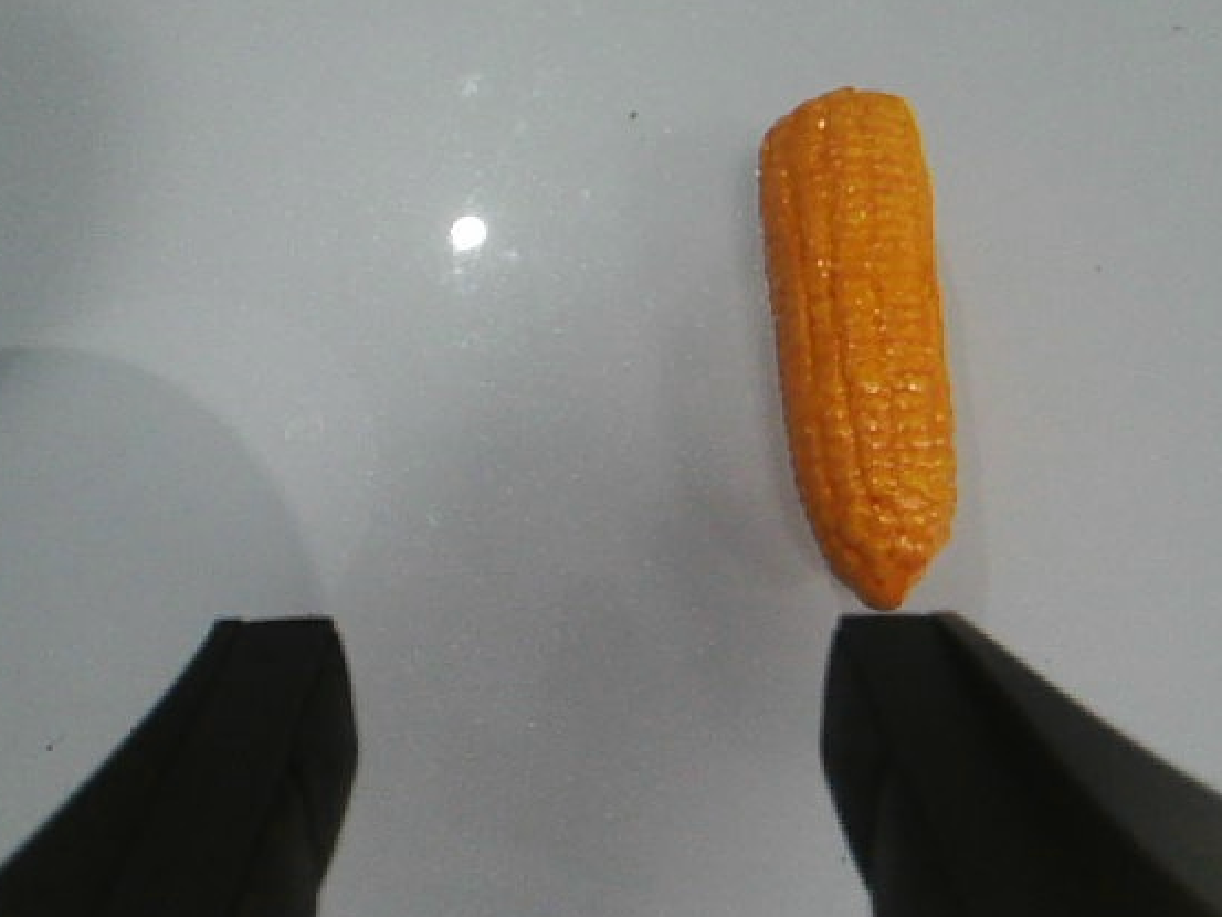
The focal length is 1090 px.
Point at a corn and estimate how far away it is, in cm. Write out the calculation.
Location: (845, 184)
Edge pixels: (778, 359), (942, 340)
Apparent span = √((942 − 778)² + (359 − 340)²) = 165 px
Actual span ≈ 3.9 cm
Distance from the camera = focal length × actual span / apparent span = 1090 × 3.9 / 165 = 25.8 cm
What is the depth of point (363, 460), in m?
0.312
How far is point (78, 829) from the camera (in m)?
0.080
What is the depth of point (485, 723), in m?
0.283
